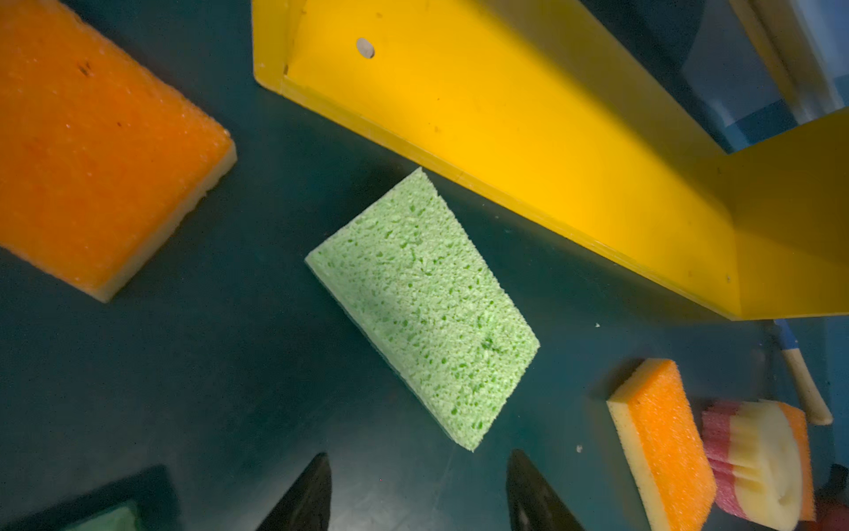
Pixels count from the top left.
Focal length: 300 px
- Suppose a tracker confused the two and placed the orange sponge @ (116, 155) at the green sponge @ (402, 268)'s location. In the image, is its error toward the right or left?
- Right
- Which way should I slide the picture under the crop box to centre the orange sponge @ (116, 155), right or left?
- Right
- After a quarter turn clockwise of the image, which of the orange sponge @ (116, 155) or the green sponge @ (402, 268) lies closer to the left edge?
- The green sponge
